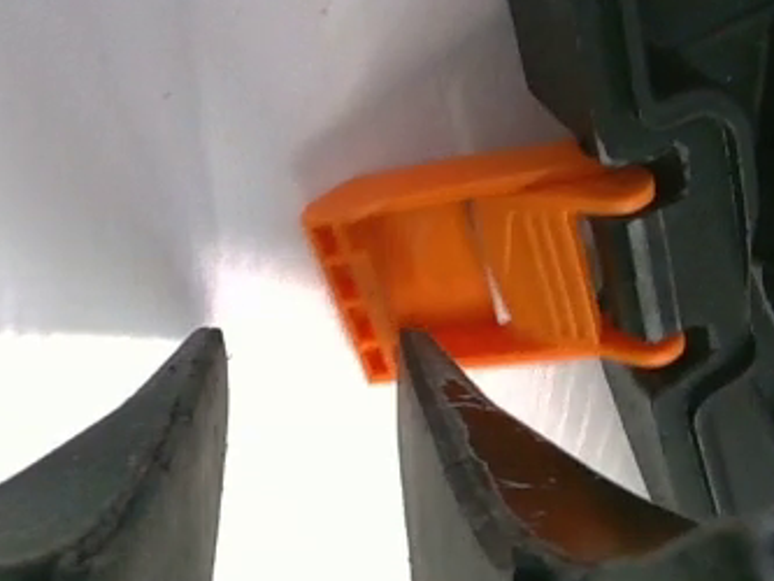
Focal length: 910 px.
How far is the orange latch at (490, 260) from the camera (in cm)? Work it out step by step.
Actual span ≈ 3.5 cm
Opposite edges: (475, 154), (506, 366)
Span in the image = √((506 - 475)² + (366 - 154)²) = 214 px
Depth = focal length · actual span / span in the image = 910 · 3.5 / 214 = 14.9 cm
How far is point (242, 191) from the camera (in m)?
0.146
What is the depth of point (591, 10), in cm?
11.4
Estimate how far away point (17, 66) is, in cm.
13.0
